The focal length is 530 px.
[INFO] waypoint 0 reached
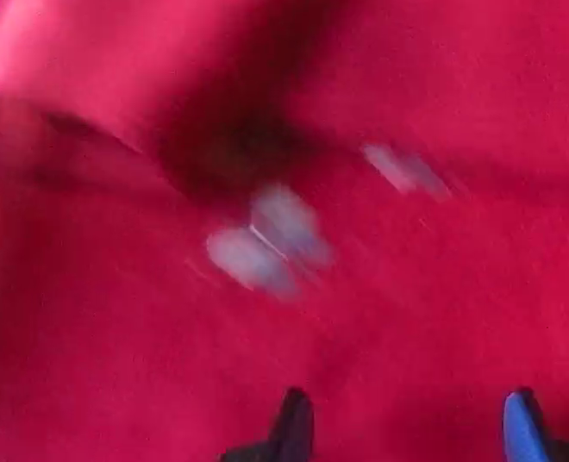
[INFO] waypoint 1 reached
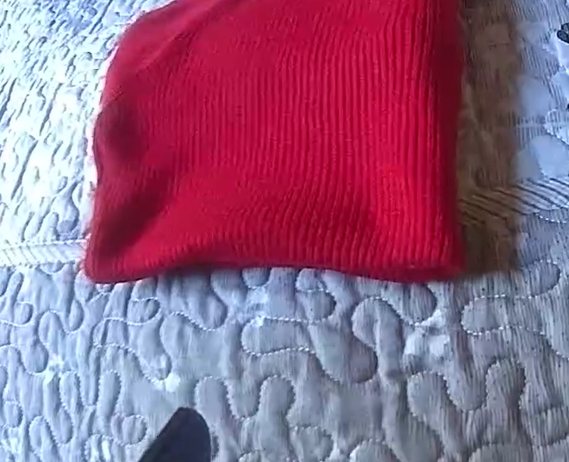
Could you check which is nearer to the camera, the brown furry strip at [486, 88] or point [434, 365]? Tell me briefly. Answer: Point [434, 365] is closer to the camera.
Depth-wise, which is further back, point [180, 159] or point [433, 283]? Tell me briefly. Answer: I'd go with point [180, 159].
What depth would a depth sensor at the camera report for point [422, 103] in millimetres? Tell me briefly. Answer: It's 230 mm away.
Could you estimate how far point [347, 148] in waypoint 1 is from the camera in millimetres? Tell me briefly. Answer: 253 mm or so.
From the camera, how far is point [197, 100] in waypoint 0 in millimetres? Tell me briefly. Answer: Looks like 171 mm.
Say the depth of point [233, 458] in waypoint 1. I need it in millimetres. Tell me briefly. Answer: The camera is 234 mm from point [233, 458] in waypoint 1.
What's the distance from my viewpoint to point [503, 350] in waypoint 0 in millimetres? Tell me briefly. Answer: Close to 129 mm.
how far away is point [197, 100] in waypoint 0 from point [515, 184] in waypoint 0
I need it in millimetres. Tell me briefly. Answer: I get 104 mm.
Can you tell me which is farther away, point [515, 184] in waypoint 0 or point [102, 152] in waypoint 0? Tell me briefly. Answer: The more distant is point [102, 152] in waypoint 0.
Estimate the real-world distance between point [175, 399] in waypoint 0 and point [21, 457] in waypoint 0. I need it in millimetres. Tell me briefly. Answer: Looks like 83 mm.
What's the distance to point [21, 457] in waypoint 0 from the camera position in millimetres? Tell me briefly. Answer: The camera is 179 mm from point [21, 457] in waypoint 0.
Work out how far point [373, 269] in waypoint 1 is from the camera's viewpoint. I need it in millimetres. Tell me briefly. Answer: The camera is 230 mm from point [373, 269] in waypoint 1.
